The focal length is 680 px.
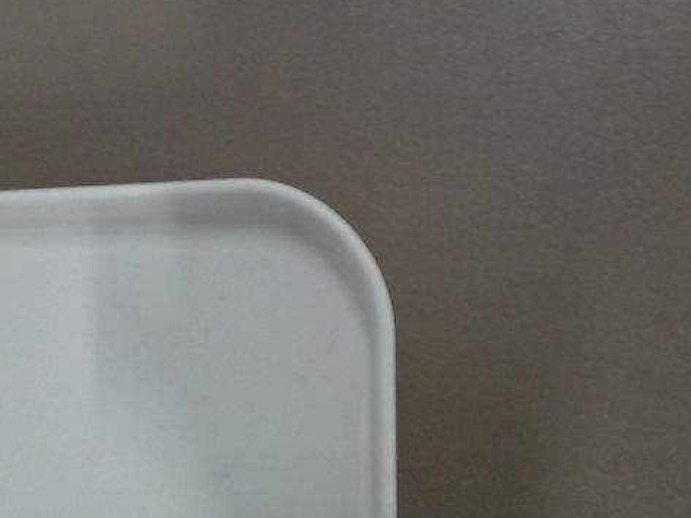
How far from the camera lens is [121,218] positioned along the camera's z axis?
0.721ft

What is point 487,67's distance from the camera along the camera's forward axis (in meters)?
0.23

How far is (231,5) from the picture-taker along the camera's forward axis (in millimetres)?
245

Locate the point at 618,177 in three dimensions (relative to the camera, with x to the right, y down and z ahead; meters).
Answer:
(0.089, -0.027, 0.224)

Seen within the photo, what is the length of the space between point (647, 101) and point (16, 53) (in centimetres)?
23.1

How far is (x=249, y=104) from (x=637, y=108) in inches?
5.19

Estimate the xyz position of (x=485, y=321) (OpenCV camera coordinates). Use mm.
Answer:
(48, 22, 232)

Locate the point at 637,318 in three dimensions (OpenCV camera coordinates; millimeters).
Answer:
(96, 20, 224)

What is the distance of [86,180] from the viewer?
0.839ft

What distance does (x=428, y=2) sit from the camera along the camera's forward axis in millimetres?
233

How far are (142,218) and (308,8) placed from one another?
0.311 ft

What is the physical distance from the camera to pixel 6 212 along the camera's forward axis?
223 millimetres

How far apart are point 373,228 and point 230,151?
0.196 feet

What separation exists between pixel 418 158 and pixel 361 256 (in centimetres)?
4.4

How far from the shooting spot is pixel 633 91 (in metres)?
0.22

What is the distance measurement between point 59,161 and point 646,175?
8.31 inches

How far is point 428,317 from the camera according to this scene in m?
0.23

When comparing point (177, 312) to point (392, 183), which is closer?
point (177, 312)

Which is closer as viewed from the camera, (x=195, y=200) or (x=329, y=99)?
(x=195, y=200)

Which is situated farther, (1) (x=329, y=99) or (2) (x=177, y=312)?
(1) (x=329, y=99)

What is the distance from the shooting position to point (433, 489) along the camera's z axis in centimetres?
23.5
